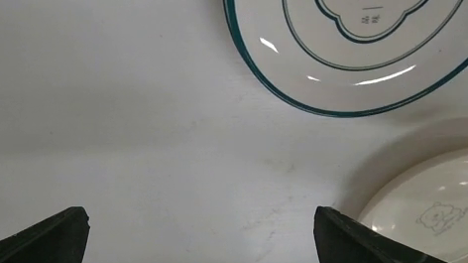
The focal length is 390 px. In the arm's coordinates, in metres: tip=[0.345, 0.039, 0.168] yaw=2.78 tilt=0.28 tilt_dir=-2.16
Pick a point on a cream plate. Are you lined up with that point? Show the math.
Cream plate: at (352, 22)
Where the gripper would land: (190, 69)
Error right in the image ~ 0.109 m
Error up in the image ~ 0.032 m
Image right, in the arm's axes = (cos(yaw), sin(yaw)) = (cos(2.78), sin(2.78)) = (-0.935, 0.354)
Image up, in the arm's axes = (-sin(yaw), cos(yaw)) = (-0.354, -0.935)
Move = error right * image right + error up * image up = 0.109 * (-0.935, 0.354) + 0.032 * (-0.354, -0.935) = (-0.113, 0.009) m
New position = tip + move = (0.345, 0.039) + (-0.113, 0.009) = (0.232, 0.048) m
Length of the move = sqrt((-0.113)**2 + 0.009**2) = 0.113 m
Lined up (within 0.02 m)? 0.113 >= 0.02, so no
